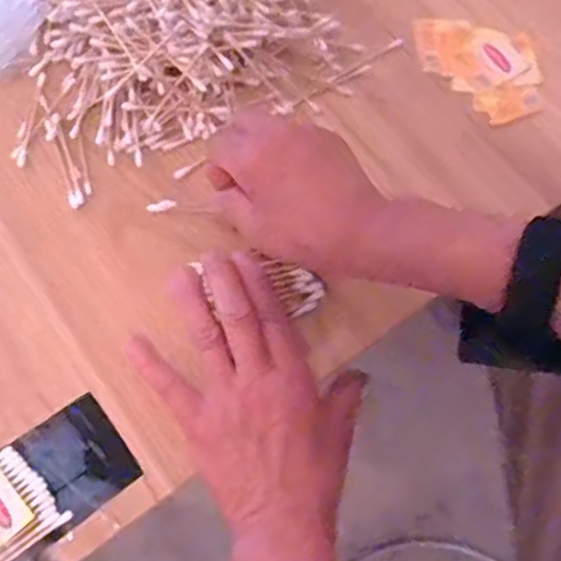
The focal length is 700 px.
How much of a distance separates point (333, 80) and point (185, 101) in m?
0.107

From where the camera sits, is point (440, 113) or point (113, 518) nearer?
point (113, 518)

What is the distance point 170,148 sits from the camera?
468mm

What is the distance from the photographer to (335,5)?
511 mm

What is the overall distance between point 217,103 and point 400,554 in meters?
0.654

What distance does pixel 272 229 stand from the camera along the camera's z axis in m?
0.444

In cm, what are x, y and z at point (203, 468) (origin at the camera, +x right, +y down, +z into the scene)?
(-4.4, 10.6, 39.5)

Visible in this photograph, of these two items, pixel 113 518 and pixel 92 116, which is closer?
pixel 113 518

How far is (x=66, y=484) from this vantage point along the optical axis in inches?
15.71

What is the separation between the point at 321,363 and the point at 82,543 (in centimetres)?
17.6

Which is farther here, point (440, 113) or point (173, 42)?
point (440, 113)

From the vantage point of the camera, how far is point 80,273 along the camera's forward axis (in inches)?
17.27

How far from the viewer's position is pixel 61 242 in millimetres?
444

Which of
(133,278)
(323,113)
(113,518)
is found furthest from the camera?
(323,113)

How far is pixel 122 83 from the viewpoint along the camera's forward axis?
0.465m

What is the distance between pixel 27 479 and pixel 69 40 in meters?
0.294

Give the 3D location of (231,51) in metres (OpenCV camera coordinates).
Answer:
(-0.034, -0.156, 0.467)

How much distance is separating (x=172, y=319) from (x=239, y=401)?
0.244 ft

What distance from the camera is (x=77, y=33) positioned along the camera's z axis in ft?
1.545

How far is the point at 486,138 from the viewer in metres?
0.499

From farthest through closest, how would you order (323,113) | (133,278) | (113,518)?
(323,113) > (133,278) > (113,518)

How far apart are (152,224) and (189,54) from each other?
116mm

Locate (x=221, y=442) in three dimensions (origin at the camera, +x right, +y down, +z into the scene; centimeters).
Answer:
(-3.3, 9.1, 39.1)
